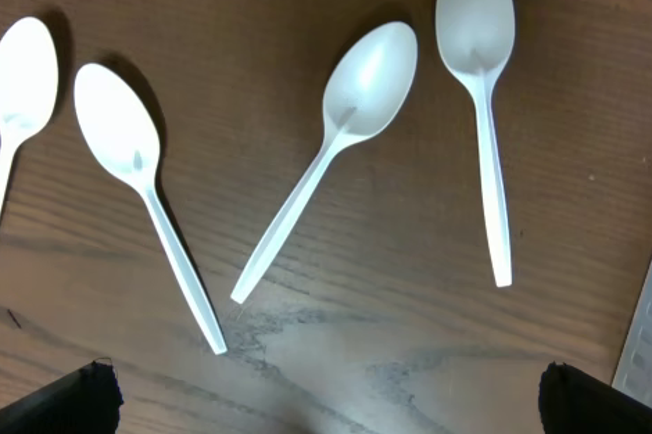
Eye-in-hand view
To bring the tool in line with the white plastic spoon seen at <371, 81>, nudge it right.
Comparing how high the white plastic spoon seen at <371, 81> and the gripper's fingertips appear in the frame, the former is higher.
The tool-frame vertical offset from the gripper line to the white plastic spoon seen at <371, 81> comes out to 4.0 centimetres up.
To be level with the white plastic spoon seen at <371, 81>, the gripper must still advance 15.9 centimetres.
